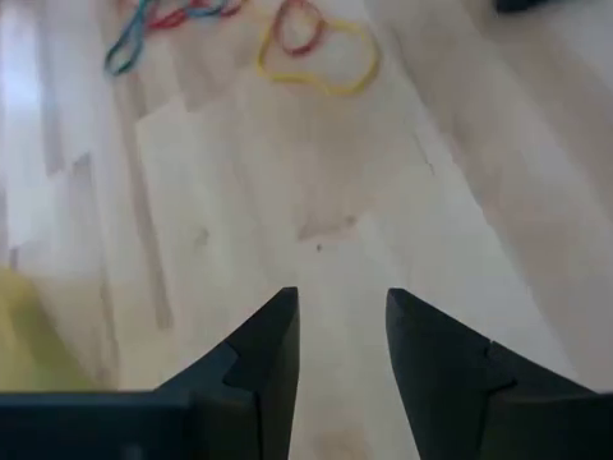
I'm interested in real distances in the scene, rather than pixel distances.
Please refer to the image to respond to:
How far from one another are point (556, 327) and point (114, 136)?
0.301m

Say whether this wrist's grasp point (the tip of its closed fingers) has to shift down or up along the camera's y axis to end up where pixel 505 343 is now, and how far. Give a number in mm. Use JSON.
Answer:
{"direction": "down", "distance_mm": 28}

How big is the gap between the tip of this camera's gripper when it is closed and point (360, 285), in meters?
0.097

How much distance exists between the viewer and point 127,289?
10.18 inches

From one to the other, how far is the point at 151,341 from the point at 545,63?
258 millimetres

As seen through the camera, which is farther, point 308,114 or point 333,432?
point 308,114

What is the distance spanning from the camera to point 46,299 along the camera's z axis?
0.282 meters

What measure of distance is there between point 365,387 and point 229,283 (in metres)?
0.093

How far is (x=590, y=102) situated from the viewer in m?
0.189

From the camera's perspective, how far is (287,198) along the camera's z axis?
0.234 meters

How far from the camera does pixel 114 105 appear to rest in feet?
1.032

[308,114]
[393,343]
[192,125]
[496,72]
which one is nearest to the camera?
[393,343]

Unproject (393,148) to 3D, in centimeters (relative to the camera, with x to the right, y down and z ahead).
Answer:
(4.6, -4.3, 21.9)

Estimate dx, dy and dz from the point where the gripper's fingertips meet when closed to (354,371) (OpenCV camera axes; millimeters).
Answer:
(12, 46, 85)

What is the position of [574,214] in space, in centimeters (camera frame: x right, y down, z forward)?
(11.6, -0.7, 17.9)

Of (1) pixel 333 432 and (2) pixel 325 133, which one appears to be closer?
(1) pixel 333 432

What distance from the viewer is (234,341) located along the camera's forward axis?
74mm

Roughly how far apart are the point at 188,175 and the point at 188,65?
8.8 centimetres

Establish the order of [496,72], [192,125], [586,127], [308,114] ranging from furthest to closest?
[192,125]
[308,114]
[496,72]
[586,127]

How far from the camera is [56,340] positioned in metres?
0.261

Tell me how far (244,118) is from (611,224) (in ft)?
0.663

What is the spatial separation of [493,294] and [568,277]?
30mm

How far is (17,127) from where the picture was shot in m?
0.354

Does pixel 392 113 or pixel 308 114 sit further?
pixel 308 114

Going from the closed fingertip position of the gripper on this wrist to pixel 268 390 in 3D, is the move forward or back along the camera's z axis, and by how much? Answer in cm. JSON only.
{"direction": "back", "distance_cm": 4.6}

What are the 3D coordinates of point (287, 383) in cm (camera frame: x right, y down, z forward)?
(-0.4, 3.1, 8.3)

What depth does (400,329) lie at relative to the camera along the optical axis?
9.2cm
